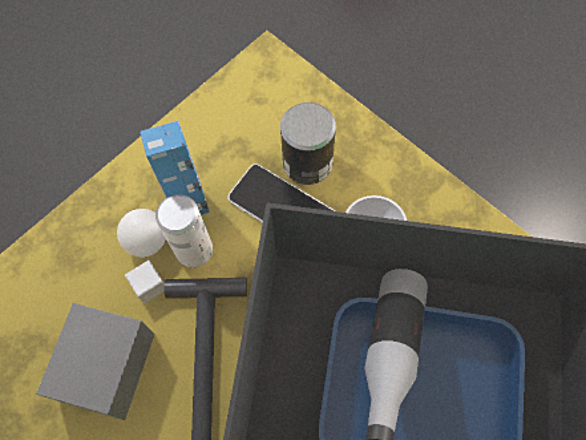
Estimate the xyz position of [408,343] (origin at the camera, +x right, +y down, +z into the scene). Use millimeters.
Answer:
(134, 144, 720)

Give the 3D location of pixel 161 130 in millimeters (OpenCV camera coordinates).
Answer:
(-155, -105, 733)

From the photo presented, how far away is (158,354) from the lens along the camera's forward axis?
823 millimetres

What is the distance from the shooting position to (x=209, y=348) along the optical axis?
2.630ft

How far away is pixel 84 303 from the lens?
85.2 centimetres

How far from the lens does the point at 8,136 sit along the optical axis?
1764 millimetres

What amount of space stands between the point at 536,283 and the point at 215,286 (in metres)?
0.42

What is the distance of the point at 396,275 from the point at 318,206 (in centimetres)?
16.6

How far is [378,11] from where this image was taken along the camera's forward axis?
190.8 centimetres

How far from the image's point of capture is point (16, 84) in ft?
6.01

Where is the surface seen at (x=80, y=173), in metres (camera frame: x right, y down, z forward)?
(-0.587, -0.128, 1.712)

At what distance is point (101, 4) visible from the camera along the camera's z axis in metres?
1.94

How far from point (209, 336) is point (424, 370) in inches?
11.14

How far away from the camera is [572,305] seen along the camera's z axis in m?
0.80

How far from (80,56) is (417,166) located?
51.82 inches

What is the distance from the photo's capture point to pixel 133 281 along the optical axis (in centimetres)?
82.5
